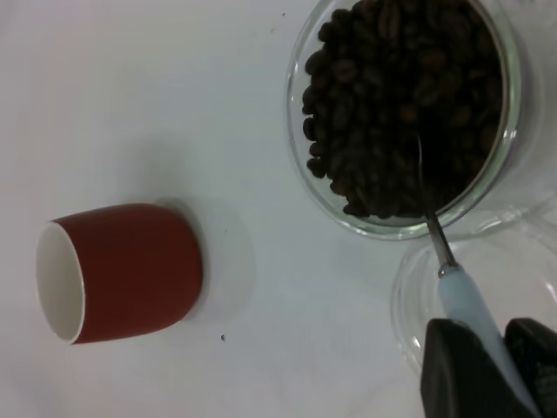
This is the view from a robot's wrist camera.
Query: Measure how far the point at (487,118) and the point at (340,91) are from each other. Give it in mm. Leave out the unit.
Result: 52
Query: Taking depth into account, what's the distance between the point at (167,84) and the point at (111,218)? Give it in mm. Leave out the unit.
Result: 108
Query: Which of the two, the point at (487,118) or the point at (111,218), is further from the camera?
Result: point at (111,218)
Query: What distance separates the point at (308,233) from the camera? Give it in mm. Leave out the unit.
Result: 304
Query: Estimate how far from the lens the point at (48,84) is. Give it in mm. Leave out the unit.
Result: 532
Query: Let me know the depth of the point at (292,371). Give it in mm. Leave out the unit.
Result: 325
